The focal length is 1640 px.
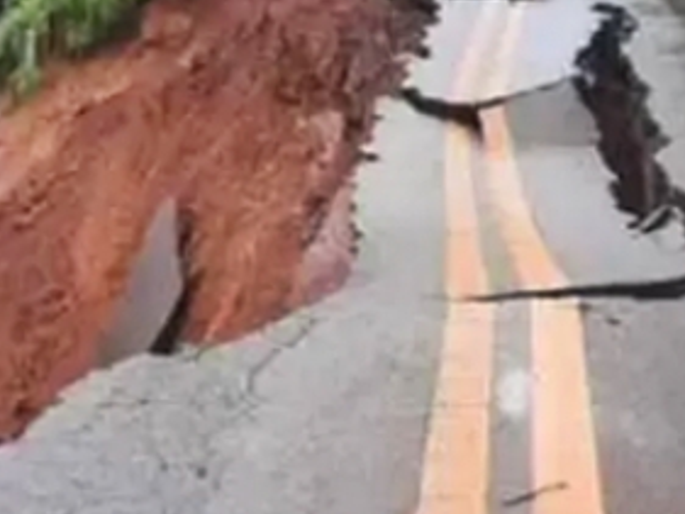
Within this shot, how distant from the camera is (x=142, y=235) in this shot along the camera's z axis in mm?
9880

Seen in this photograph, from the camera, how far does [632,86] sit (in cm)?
1062

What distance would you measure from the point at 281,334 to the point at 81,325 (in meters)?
3.63

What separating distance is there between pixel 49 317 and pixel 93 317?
28.0 inches

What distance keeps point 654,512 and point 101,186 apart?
297 inches

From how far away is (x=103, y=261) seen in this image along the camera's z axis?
32.2 feet

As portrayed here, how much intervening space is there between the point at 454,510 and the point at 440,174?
13.6ft

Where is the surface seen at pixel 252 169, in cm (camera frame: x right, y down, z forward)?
(-53, -52, 968)

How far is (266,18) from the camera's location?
504 inches

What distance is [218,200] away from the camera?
9373 millimetres

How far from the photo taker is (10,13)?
15386 millimetres

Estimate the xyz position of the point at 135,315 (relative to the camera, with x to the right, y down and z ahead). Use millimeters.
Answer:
(-955, 269, 7550)

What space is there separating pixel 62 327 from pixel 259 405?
14.7ft

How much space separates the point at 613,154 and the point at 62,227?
3808 millimetres

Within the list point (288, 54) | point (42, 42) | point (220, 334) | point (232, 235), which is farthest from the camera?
point (42, 42)

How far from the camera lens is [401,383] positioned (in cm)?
477

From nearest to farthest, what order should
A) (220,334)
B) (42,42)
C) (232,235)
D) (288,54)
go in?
(220,334) < (232,235) < (288,54) < (42,42)

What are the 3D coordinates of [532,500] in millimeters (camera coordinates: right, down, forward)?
(446, 572, 3919)

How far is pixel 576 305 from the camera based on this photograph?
5.55 metres

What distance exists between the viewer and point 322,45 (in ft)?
38.9

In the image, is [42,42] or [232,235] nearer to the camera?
[232,235]
